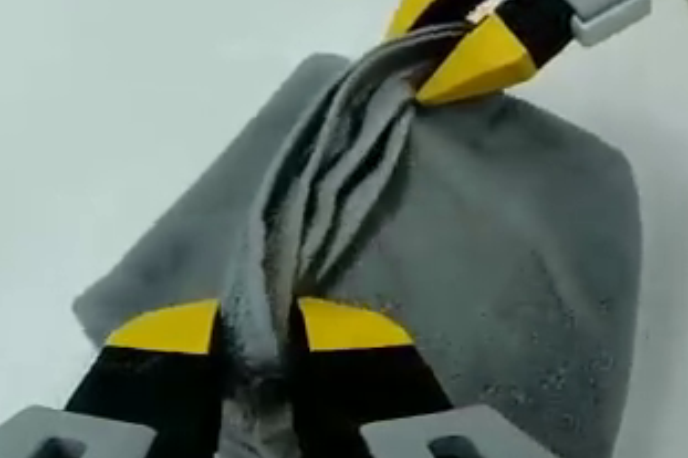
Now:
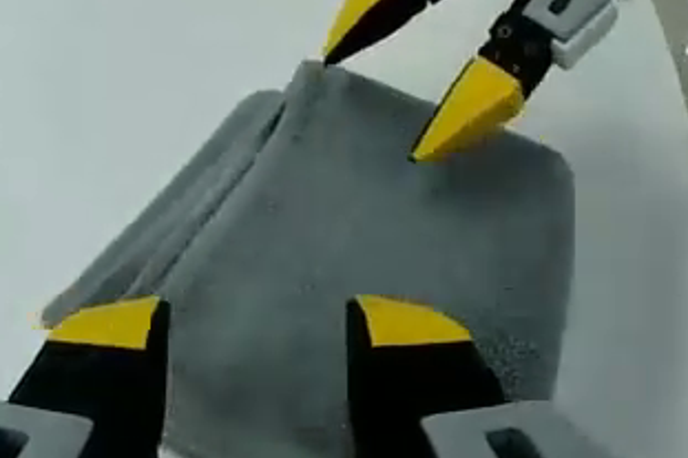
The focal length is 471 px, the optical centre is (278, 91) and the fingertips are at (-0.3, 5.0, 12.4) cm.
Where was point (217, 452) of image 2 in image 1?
out of view
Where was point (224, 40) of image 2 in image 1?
out of view
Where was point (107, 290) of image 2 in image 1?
[147, 276]
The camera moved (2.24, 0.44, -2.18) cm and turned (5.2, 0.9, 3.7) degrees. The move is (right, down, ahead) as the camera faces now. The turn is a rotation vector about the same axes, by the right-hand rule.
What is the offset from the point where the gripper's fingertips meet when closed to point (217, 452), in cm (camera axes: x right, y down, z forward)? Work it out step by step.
Same point in image 1: out of view, so can't triangulate
Estimated depth ≈ 13.0 cm
Right of the camera ≈ -2.2 cm
Down from the camera ≈ 12.8 cm
Offset = (right, down, depth) - fingertips = (-2.2, 12.8, 13.0) - (-0.3, 5.0, 12.4) = (-1.9, 7.8, 0.6) cm
Between the fingers? no
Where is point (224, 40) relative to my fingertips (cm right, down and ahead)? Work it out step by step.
Same point in image 1: out of view, so can't triangulate
Estimated depth ≈ 35.1 cm
Right of the camera = (x - centre x) · depth / focal length = (224 - 278) · 35.1 / 471 = -4.0 cm
Down from the camera = (y - centre y) · depth / focal length = (40 - 91) · 35.1 / 471 = -3.8 cm
Offset = (right, down, depth) - fingertips = (-4.0, -3.8, 35.1) - (-0.3, 5.0, 12.4) = (-3.7, -8.8, 22.7) cm
Between the fingers? no
